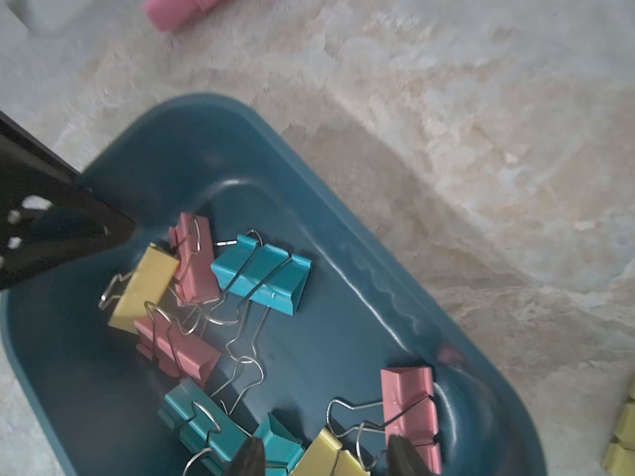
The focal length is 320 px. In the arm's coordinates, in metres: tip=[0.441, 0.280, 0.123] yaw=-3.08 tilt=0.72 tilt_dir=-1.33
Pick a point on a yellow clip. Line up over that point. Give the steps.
Yellow clip: at (336, 475)
Where the gripper would land: (352, 402)
Gap right in the picture: about -0.008 m
Gap up in the picture: about -0.033 m
Picture right, in the arm's axes = (cos(yaw), sin(yaw)) = (cos(-3.08), sin(-3.08)) = (-0.998, -0.062)
Picture up, in the arm's axes = (-sin(yaw), cos(yaw)) = (0.062, -0.998)
Move = gap right * picture right + gap up * picture up = -0.008 * (-0.998, -0.062) + (-0.033) * (0.062, -0.998) = (0.006, 0.033) m
Goal = tip + move = (0.441, 0.280) + (0.006, 0.033) = (0.447, 0.313) m
Distance to move = sqrt(0.006^2 + 0.033^2) = 0.034 m
Already lined up (within 0.02 m)? 0.034 >= 0.02, so no
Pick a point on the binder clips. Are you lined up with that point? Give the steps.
Binder clips: at (262, 271)
Where the gripper would land: (352, 402)
Gap right in the picture: about -0.051 m
Gap up in the picture: about 0.069 m
Picture right, in the arm's axes = (cos(yaw), sin(yaw)) = (cos(-3.08), sin(-3.08)) = (-0.998, -0.062)
Picture up, in the arm's axes = (-sin(yaw), cos(yaw)) = (0.062, -0.998)
Move = gap right * picture right + gap up * picture up = -0.051 * (-0.998, -0.062) + 0.069 * (0.062, -0.998) = (0.055, -0.066) m
Goal = tip + move = (0.441, 0.280) + (0.055, -0.066) = (0.496, 0.214) m
Distance to move = sqrt(0.055^2 + (-0.066)^2) = 0.086 m
Lined up (within 0.02 m)? 0.086 >= 0.02, so no
